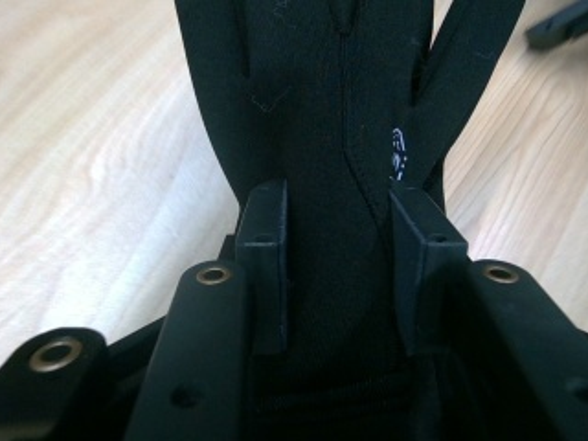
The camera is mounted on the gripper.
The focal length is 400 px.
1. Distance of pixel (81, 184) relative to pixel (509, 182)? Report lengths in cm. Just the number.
20.9
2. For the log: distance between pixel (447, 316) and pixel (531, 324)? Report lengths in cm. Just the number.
2.2
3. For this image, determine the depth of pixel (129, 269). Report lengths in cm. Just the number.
17.5
